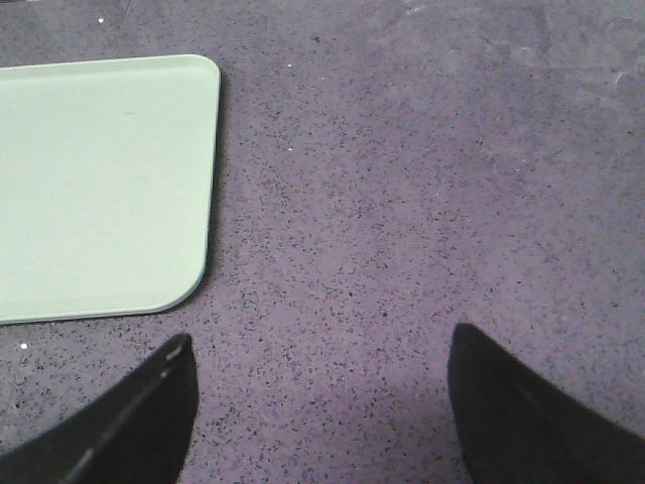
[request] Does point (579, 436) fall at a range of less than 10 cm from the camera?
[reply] Yes.
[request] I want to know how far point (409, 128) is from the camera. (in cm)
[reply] Approximately 42.5 cm.
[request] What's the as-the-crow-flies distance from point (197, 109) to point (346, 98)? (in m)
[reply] Approximately 0.135 m.
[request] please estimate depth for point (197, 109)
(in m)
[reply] Approximately 0.447 m.
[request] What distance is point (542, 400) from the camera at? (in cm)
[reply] Approximately 8.1 cm.
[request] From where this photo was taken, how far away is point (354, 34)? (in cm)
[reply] Approximately 50.3 cm.
